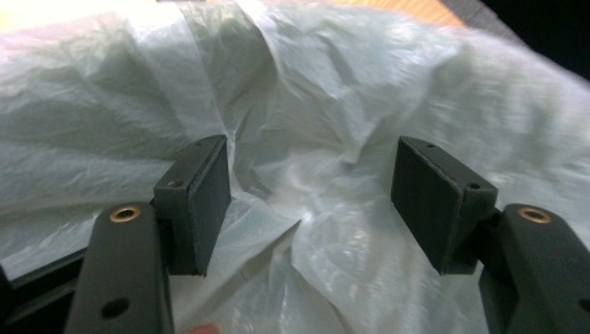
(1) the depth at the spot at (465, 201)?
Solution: 76 mm
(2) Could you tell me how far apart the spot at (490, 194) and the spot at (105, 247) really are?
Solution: 90 mm
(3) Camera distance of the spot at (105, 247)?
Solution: 62 mm
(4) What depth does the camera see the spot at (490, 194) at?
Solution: 75 mm
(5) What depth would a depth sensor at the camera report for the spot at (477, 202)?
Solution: 76 mm
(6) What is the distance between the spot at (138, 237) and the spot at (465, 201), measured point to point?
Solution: 78 mm
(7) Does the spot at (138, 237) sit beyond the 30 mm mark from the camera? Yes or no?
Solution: yes
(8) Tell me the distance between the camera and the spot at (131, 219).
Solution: 71 mm
